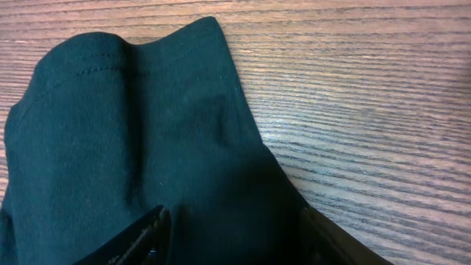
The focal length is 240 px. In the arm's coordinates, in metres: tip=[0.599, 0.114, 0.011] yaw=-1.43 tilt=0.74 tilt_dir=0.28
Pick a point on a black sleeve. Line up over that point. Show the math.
Black sleeve: at (132, 126)
Going straight down, the gripper lands at: (235, 218)
Offset right in the picture: about -0.048 m
Offset up in the picture: about 0.041 m
Picture right, in the arm's axes = (cos(yaw), sin(yaw)) = (cos(-1.43), sin(-1.43)) = (0.140, -0.990)
Picture up, in the arm's axes = (-sin(yaw), cos(yaw)) = (0.990, 0.140)
Move = offset right * picture right + offset up * picture up = -0.048 * (0.140, -0.990) + 0.041 * (0.990, 0.140) = (0.034, 0.053) m
Target = tip + move = (0.599, 0.114) + (0.034, 0.053) = (0.633, 0.167) m
Length of the move = sqrt(0.034^2 + 0.053^2) = 0.063 m
Lined up before the move (within 0.02 m)? 0.063 >= 0.02, so no
